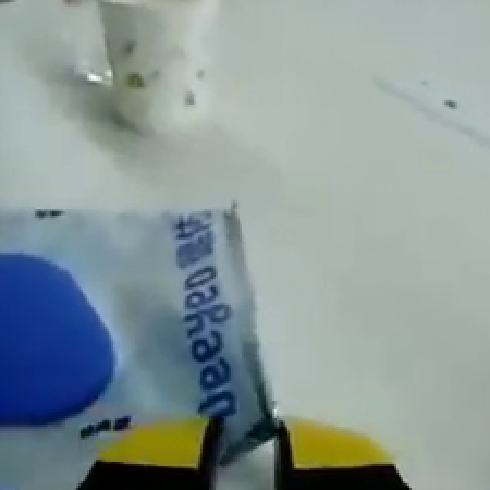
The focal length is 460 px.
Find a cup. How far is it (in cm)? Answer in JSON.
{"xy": [157, 14], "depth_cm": 21.0}
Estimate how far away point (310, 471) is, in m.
0.083
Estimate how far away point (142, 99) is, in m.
0.246
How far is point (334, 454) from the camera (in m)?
0.089
